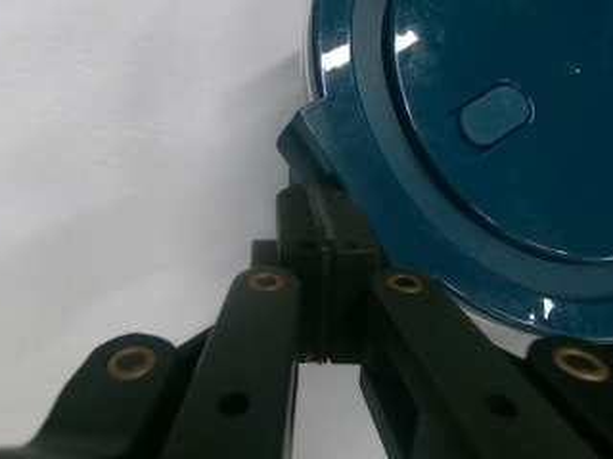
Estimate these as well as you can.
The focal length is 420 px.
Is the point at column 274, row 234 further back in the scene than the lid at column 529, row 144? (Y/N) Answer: Y
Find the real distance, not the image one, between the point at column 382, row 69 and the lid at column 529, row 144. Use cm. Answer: 4.8 cm
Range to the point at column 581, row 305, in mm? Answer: 115 mm
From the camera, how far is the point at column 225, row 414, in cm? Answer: 5.3 cm
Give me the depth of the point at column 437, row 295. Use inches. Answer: 3.0 in
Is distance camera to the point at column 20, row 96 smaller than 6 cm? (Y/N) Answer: N
